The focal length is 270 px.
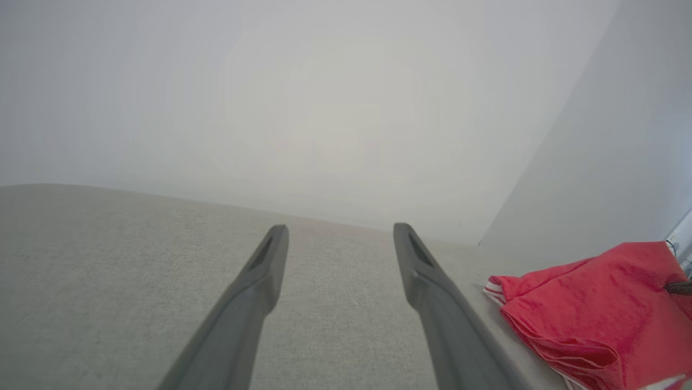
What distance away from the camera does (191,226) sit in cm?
31.6

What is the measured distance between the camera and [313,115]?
52.7 cm

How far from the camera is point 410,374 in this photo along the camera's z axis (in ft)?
0.71

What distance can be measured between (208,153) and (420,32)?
0.46 m

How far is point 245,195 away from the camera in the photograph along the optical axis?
1.886 feet

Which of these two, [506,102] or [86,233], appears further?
[506,102]

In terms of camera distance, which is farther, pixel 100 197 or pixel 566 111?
pixel 566 111

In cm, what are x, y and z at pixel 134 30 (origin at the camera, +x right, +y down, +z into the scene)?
(-33.6, -25.3, 41.2)

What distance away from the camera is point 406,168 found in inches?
24.37

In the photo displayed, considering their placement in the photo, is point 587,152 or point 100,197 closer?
point 100,197

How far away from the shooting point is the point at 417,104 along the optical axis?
0.55 m

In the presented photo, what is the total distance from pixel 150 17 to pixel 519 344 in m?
0.67

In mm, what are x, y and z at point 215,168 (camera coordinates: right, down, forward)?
(-261, -39, 538)

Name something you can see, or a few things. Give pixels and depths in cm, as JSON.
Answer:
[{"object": "garment", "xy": [589, 303], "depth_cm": 27.5}]

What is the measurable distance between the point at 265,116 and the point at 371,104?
0.691 ft

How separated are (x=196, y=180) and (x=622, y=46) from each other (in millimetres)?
978

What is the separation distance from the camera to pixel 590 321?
265mm

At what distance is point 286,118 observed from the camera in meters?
0.52
